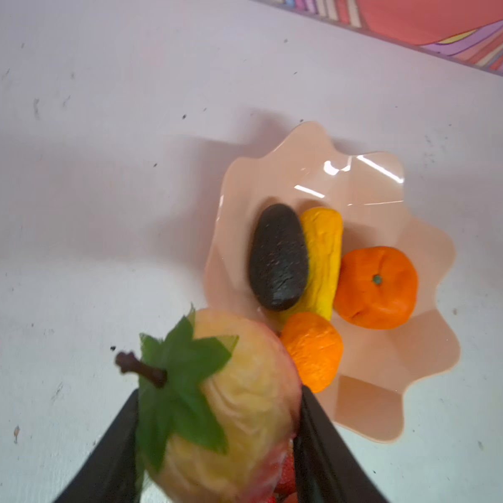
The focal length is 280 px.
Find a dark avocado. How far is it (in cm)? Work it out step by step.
Pixel: (278, 255)
Edges: (278, 203), (278, 310)
Apparent size = 310 - 203 = 107 px
Real size: about 9.0 cm
Distance from the camera = focal length * real size / apparent size = 280 * 9.0 / 107 = 23.6 cm
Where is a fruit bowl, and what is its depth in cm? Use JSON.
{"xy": [303, 175], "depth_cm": 29.3}
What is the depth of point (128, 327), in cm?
24.7
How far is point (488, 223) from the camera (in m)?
0.400
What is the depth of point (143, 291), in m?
0.257
